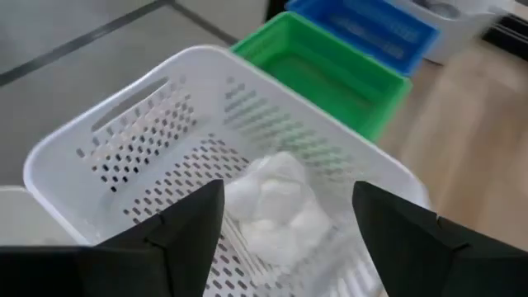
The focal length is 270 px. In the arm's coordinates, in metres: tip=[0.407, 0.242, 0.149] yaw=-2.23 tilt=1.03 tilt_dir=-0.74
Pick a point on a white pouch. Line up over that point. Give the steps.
White pouch: pixel (276, 205)
Spot straight below the gripper: (267, 251)
Error right in the picture ≈ 0.005 m
Error up in the picture ≈ 0.025 m
Picture right, in the arm's axes = (cos(yaw), sin(yaw)) = (cos(-2.23), sin(-2.23)) = (-0.612, -0.790)
Picture up, in the arm's axes = (-sin(yaw), cos(yaw)) = (0.790, -0.612)
Move = error right · picture right + error up · picture up = 0.005 · (-0.612, -0.790) + 0.025 · (0.790, -0.612) = (0.017, -0.019) m
New position = tip + move = (0.407, 0.242) + (0.017, -0.019) = (0.424, 0.223) m
Distance to move = √(0.017² + (-0.019)²) = 0.025 m
Lined up to begin with (within 0.02 m)? 0.025 ≥ 0.02, so no
